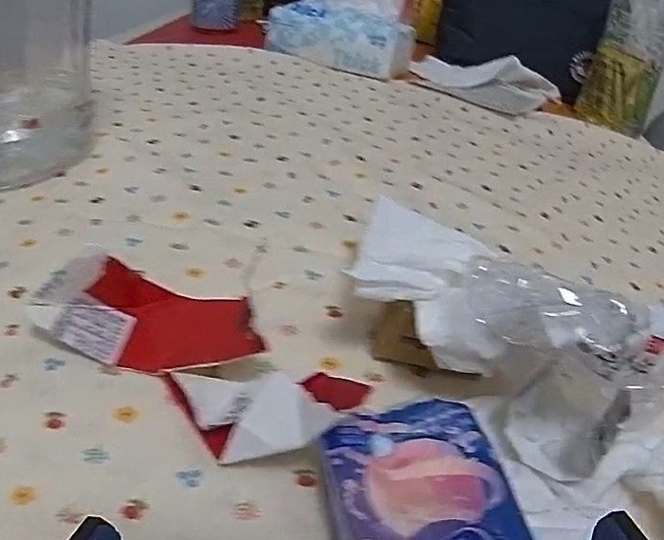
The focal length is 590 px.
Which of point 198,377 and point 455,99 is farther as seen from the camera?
point 455,99

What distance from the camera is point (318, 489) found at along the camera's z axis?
17.8cm

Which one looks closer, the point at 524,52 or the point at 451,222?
the point at 451,222

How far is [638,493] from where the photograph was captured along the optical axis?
0.627 ft

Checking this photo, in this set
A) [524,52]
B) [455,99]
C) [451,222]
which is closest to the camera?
[451,222]

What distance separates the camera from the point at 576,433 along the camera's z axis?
17.8 centimetres

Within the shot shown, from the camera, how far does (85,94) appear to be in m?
0.339

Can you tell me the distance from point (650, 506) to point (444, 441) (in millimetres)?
96

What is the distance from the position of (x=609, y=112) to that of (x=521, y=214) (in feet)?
1.151

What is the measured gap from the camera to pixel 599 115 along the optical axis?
0.624 metres

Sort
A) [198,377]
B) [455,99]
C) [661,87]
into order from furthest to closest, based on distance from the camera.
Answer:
1. [661,87]
2. [455,99]
3. [198,377]

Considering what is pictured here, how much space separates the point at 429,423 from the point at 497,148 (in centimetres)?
34.9

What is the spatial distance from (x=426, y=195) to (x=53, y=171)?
23.2cm

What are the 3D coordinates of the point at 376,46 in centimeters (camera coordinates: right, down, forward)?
(4.1, -22.3, 54.8)

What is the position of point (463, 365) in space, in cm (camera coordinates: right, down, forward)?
(4.7, 3.3, 20.2)

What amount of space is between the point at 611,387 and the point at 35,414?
0.627 feet

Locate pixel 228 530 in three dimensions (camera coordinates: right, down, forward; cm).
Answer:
(-3.2, 7.7, 15.9)

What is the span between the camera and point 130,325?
22.6 centimetres

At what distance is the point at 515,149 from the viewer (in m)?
0.484

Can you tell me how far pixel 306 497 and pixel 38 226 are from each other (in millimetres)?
202

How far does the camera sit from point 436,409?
0.181 metres

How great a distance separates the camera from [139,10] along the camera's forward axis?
998 millimetres

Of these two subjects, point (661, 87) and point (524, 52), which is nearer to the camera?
point (524, 52)
